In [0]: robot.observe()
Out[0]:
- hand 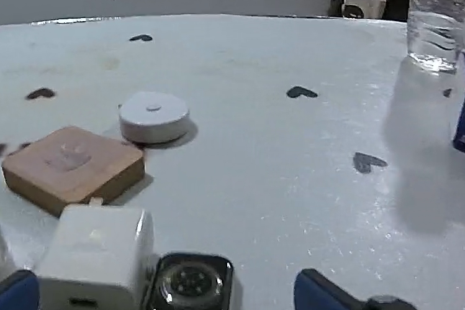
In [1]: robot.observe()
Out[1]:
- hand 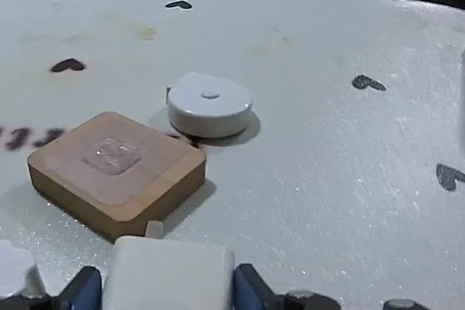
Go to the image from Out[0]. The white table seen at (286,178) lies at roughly 27.4 cm from the camera.
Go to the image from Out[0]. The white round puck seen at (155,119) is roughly 4.9 cm across.
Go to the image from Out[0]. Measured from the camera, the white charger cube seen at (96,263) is 18.4 cm away.
